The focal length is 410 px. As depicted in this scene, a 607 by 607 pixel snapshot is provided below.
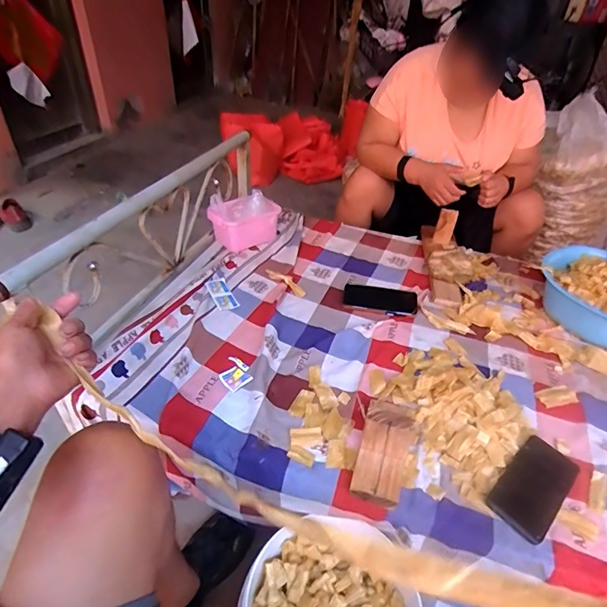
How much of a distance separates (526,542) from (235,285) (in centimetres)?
68.9

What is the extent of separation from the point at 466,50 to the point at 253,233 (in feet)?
2.224

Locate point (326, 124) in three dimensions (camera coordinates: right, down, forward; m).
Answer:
(0.138, -1.075, 2.465)

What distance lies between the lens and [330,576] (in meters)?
0.652

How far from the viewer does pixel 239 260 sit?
3.324 ft

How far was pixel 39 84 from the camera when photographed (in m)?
1.755

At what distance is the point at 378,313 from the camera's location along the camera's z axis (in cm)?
87.4

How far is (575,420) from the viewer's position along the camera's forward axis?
0.678 meters

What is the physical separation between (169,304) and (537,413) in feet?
2.353

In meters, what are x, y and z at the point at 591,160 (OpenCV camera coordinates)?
(0.881, -0.437, 1.252)

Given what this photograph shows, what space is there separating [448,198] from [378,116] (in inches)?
12.10

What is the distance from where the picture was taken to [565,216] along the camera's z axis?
134.8 centimetres

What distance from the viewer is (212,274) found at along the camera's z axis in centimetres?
93.8

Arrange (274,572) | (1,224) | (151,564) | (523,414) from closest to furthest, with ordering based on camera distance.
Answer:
(151,564), (274,572), (523,414), (1,224)

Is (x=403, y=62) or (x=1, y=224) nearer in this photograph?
(x=403, y=62)

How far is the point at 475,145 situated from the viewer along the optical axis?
1125mm

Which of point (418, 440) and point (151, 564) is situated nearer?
point (151, 564)

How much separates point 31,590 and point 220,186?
90.6 cm

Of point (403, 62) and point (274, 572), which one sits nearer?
point (274, 572)

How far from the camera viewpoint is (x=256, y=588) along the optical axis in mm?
611

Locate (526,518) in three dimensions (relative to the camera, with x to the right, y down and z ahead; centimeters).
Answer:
(29.6, 28.6, 54.4)

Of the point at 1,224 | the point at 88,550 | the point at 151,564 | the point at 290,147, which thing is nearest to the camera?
the point at 88,550

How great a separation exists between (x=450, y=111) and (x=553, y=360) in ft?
2.318
